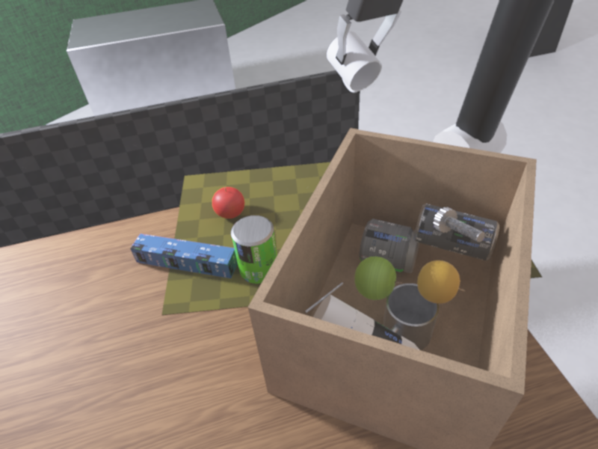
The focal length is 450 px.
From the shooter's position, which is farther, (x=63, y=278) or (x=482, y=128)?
(x=63, y=278)

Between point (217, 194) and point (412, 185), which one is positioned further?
point (217, 194)

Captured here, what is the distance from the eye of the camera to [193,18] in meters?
2.113

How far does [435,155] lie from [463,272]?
0.228 metres

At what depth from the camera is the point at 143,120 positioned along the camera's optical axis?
3.658 feet

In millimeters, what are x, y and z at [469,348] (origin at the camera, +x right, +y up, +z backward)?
(270, -196, -708)

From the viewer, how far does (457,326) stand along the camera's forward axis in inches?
29.03

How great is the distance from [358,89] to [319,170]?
212mm

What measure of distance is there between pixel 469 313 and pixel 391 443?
259mm

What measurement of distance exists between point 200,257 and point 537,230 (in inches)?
67.07

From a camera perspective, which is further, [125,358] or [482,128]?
[482,128]

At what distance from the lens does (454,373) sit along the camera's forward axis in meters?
0.455

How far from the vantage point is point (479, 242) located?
698mm

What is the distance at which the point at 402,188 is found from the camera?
0.814 metres

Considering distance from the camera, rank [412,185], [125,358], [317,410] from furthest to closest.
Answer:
[412,185]
[125,358]
[317,410]

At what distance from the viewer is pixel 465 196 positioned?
773mm

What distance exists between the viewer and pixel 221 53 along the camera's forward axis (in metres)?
2.124

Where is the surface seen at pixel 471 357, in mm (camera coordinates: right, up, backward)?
(268, -206, -697)

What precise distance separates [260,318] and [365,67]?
0.756 m

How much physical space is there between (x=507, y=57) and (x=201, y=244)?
2.011 feet

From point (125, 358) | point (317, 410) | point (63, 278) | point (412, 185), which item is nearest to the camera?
point (317, 410)

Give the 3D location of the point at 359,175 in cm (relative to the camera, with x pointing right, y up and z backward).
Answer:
(11.3, 9.1, -83.0)

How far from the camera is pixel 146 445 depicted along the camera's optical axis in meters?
0.634
